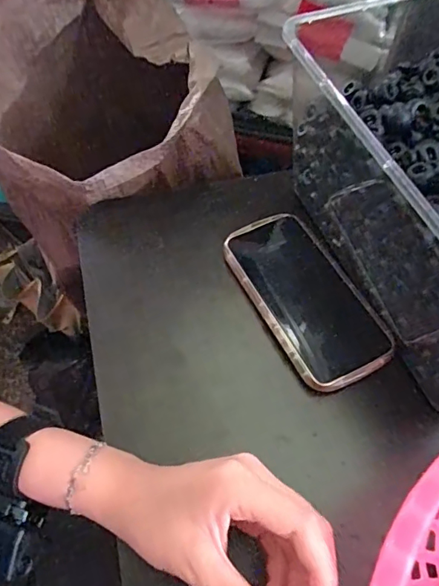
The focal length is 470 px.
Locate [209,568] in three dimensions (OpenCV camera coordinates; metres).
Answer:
(-0.005, 0.134, 0.225)

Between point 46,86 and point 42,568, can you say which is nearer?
point 42,568

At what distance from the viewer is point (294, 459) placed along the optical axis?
0.325m

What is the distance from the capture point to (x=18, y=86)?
57.8 centimetres

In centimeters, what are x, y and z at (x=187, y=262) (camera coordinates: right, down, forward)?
(-2.7, -2.5, 40.3)

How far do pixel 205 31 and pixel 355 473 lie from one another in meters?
0.726

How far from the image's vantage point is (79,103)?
693mm

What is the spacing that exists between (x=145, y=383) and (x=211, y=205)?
0.591ft

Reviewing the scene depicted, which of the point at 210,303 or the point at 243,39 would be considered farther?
the point at 243,39

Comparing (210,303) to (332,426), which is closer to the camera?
(332,426)

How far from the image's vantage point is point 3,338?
121.8 cm

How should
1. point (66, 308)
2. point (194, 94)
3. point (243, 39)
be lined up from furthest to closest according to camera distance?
point (66, 308) > point (243, 39) > point (194, 94)

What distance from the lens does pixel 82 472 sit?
276 millimetres

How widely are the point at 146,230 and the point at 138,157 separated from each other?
2.57 inches

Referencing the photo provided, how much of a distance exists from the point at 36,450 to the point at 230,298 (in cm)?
18.0

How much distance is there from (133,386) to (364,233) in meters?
0.202

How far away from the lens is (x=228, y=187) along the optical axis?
455 millimetres

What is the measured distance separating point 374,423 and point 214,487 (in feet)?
0.512

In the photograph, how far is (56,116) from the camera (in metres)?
0.663

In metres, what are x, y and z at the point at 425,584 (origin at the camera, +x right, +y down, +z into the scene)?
(0.116, 0.164, 0.257)

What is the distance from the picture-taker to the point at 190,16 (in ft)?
2.490

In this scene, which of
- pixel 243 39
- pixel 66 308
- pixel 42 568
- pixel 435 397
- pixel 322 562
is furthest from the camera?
pixel 66 308

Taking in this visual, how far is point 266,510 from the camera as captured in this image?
219 mm
